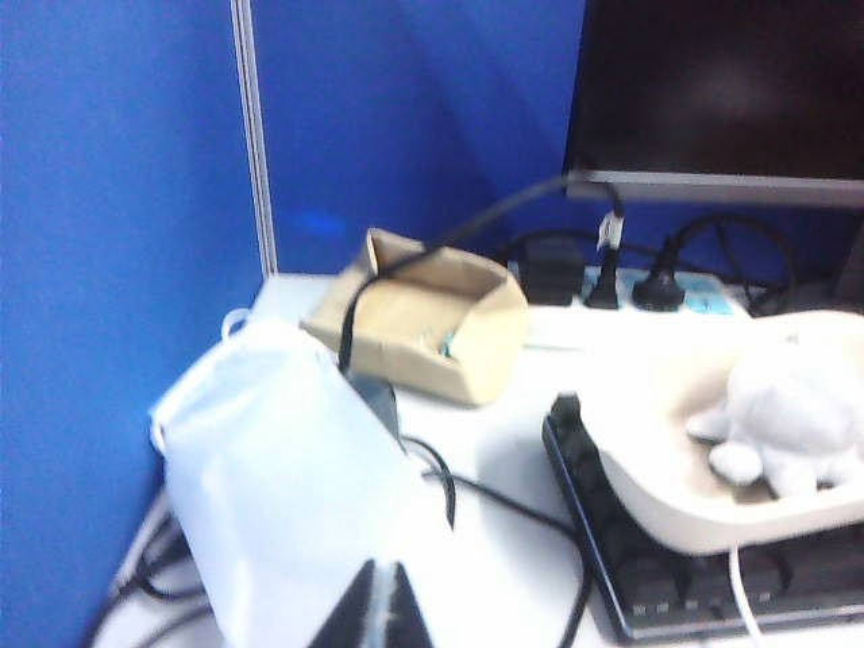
1. From fingertips to the octopus @ (x=790, y=407), what's the distance, in cm?
Around 23.7 centimetres to the octopus @ (x=790, y=407).
2. What left-right shift would put the TCP in line with the white plastic bag @ (x=285, y=488), in cm?
Probably 5.9 centimetres to the left.
3. Forward gap along the tool axis between gripper tips and the white plastic bag @ (x=285, y=488), in cm?
Close to 12.9 centimetres.
